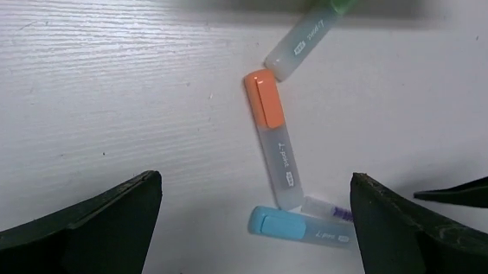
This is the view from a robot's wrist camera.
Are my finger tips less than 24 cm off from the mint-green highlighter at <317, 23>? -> Yes
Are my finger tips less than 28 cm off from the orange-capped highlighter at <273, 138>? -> Yes
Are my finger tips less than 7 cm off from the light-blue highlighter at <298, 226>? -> No
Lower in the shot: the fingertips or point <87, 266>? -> Point <87, 266>
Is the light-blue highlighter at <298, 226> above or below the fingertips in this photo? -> Below
